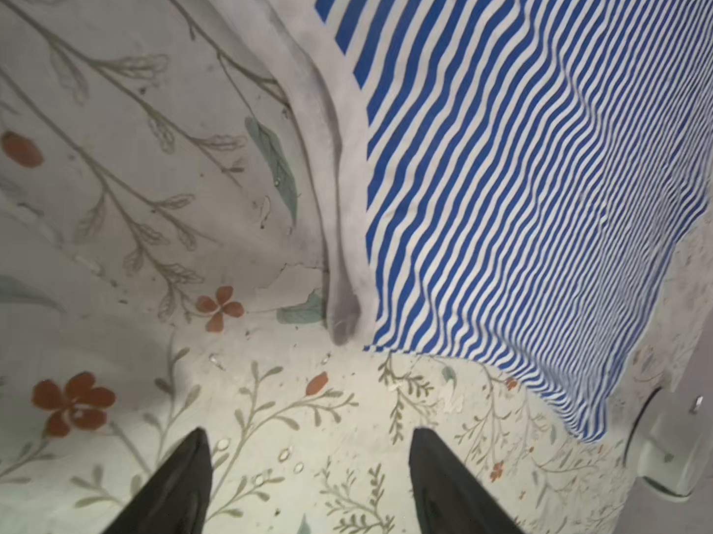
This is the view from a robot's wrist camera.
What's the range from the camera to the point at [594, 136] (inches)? 8.2 in
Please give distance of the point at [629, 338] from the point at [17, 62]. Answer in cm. 43.1 cm
